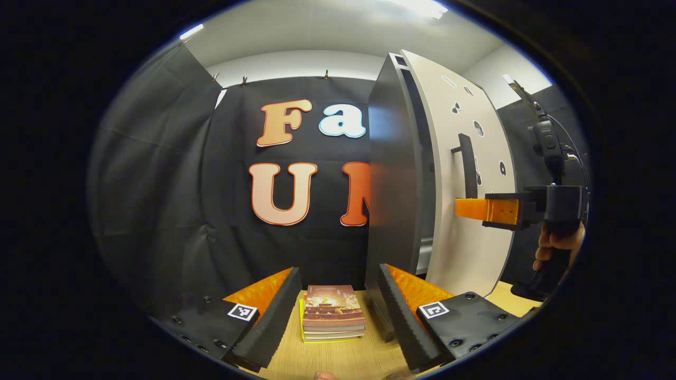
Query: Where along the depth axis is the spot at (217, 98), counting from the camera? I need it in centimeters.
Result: 70.0 cm
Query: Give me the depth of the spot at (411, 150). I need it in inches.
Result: 11.5 in
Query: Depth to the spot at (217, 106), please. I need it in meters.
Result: 0.707 m
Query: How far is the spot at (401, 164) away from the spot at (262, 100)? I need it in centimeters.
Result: 87.4 cm
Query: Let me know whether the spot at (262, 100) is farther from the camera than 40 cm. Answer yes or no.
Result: Yes
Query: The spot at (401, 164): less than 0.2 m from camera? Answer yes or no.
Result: No
